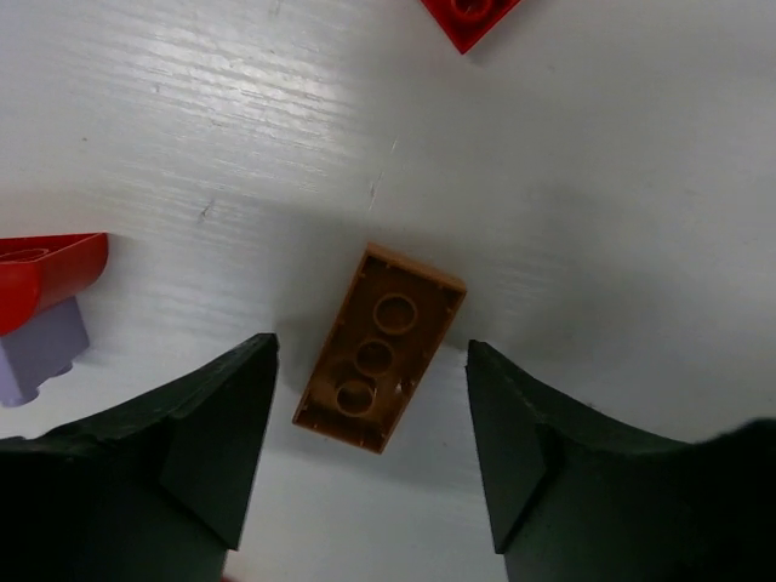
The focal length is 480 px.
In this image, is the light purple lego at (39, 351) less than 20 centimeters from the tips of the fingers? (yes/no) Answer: Yes.
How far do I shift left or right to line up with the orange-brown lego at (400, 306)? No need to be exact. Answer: Close to 1 centimeter right.
